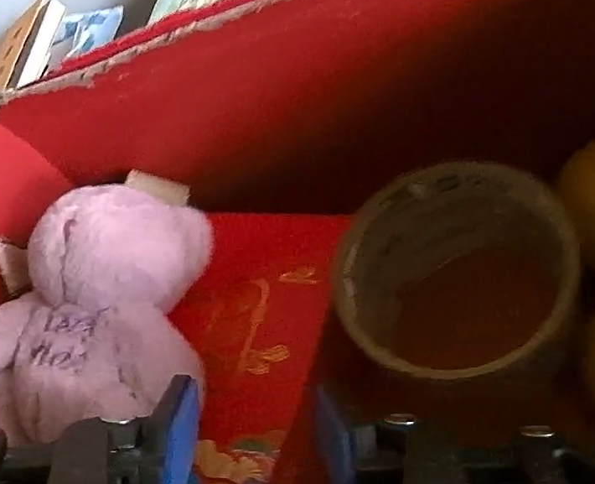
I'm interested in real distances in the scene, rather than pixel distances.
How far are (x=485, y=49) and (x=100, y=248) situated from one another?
147 millimetres

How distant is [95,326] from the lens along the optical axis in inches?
8.39

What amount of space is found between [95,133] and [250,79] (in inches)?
3.30

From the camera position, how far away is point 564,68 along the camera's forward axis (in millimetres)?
194

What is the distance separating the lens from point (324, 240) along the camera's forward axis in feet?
0.774

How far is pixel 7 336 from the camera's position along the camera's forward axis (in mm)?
220

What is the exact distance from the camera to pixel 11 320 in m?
0.223

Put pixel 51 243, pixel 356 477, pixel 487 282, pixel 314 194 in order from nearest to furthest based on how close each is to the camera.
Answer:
pixel 356 477, pixel 51 243, pixel 487 282, pixel 314 194

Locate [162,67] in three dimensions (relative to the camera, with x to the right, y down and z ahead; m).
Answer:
(-0.050, -0.066, 0.226)

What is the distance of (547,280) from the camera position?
219 millimetres

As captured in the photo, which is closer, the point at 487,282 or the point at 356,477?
the point at 356,477

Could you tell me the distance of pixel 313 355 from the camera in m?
0.214

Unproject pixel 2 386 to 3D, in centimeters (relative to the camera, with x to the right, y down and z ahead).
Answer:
(-11.2, 5.6, 21.7)

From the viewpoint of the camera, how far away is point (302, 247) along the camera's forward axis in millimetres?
239

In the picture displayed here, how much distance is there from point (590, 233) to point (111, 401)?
170mm

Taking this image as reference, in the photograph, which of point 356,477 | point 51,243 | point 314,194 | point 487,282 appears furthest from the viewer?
point 314,194

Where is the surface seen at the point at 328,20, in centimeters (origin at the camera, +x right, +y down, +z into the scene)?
(1.1, -7.3, 19.9)

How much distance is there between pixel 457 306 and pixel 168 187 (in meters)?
0.138

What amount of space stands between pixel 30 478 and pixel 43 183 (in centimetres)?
23.1

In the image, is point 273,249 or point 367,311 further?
point 273,249

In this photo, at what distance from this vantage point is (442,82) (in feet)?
0.695

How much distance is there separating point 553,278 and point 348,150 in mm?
94

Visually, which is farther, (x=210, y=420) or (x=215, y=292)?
(x=215, y=292)
